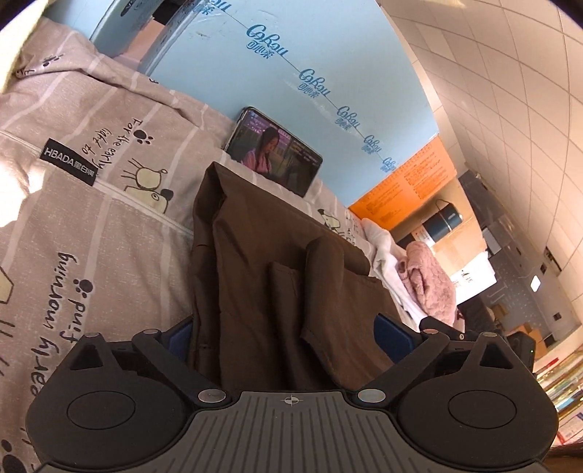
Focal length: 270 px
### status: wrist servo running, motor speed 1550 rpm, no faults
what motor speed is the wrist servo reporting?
The wrist servo is reporting 1550 rpm.

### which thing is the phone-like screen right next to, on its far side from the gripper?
the light blue carton

### In the actual world, the lit phone seen at <273, 151> is how far from the light blue carton seen at <291, 73> (m)?
0.106

### Who is nearer to the camera, the light blue carton seen at <291, 73> or the spot at <420, 188>?
light blue carton seen at <291, 73>

### The grey printed bedsheet seen at <91, 233> — depth (m)?
0.120

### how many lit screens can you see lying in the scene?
There is one lit screen.

### Need depth of the lit phone seen at <273, 151> from the camera. Answer in m.
0.338

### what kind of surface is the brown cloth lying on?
It's lying on a grey fabric sheet printed with cartoon figures and lettering.

